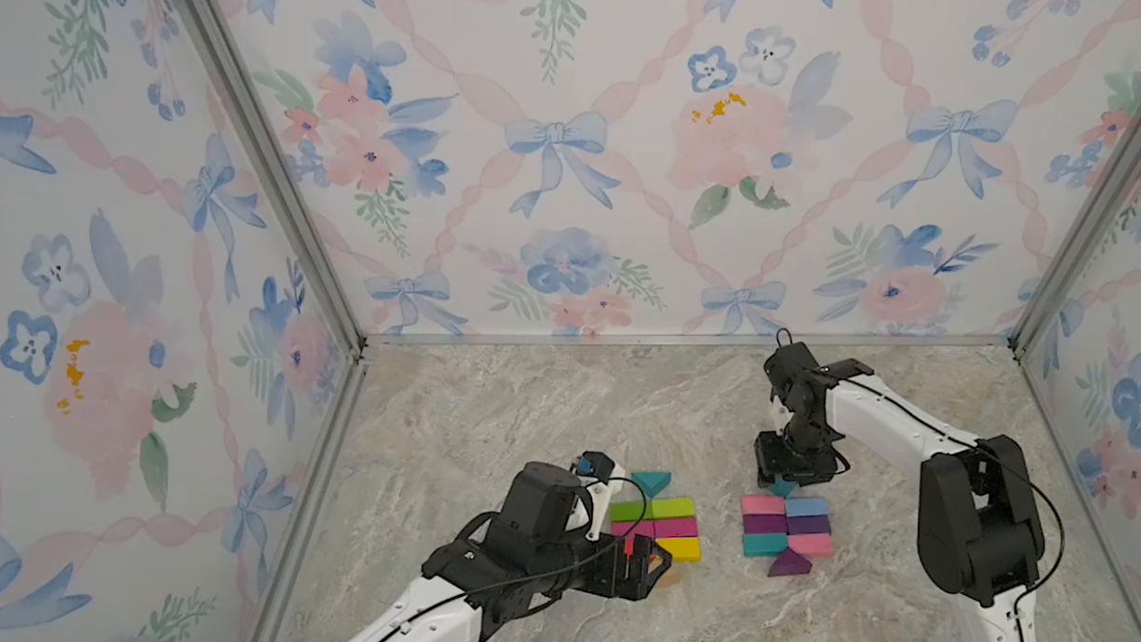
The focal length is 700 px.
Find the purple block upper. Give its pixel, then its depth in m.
(755, 523), 0.998 m
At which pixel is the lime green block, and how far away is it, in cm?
(665, 508), 101.1 cm
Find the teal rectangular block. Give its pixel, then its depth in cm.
(754, 544), 98.7 cm
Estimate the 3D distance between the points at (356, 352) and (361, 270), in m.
0.164
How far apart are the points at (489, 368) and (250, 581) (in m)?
0.476
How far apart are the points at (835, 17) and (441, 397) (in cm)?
79.1
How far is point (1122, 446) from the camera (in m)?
1.021
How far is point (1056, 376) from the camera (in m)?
1.184
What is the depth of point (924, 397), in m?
1.159
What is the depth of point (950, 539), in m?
0.612
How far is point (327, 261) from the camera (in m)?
1.124
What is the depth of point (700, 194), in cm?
105.5
